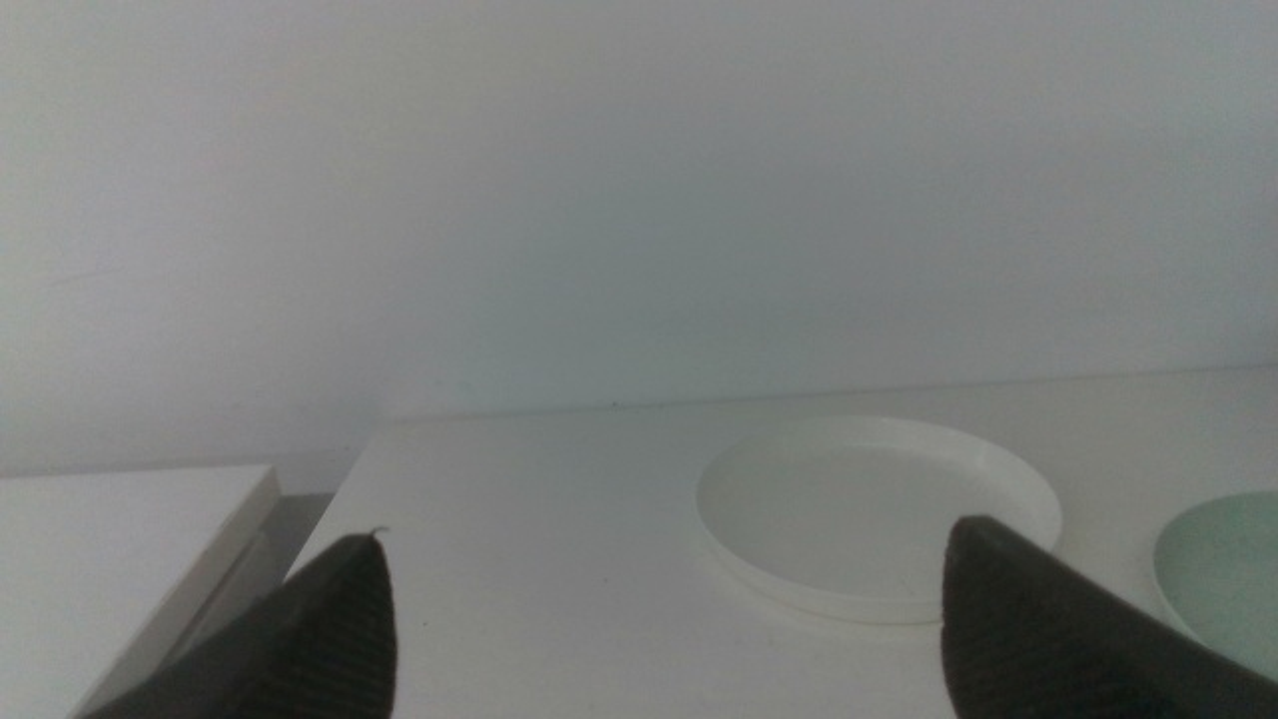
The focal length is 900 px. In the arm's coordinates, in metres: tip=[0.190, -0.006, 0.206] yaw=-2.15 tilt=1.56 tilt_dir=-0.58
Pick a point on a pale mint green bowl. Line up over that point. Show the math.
Pale mint green bowl: at (1219, 542)
Going straight down, the gripper lands: below the picture
Offset right in the picture ≈ 0.266 m
Offset up in the picture ≈ 0.269 m
Picture right, in the arm's axes = (cos(yaw), sin(yaw)) = (cos(-2.15), sin(-2.15)) = (-0.547, -0.837)
Picture up, in the arm's axes = (-sin(yaw), cos(yaw)) = (0.837, -0.547)
Move = offset right × picture right + offset up × picture up = 0.266 × (-0.547, -0.837) + 0.269 × (0.837, -0.547) = (0.080, -0.370) m
New position = tip + move = (0.190, -0.006) + (0.080, -0.370) = (0.270, -0.376) m
Length of the move = √(0.080² + (-0.370)²) = 0.379 m
Lined up before the move (within 0.02 m)? 0.379 ≥ 0.02, so no
